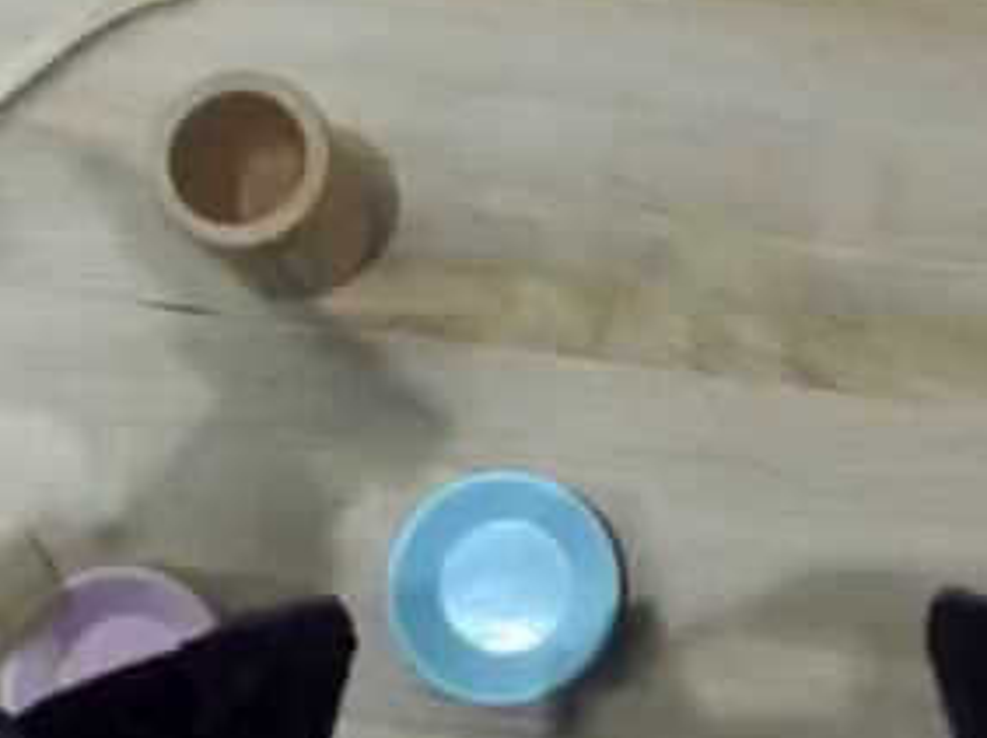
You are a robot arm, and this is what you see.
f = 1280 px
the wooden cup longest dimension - 3.1 inches.
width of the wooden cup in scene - 2.1 inches.
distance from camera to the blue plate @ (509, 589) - 17.0 inches.
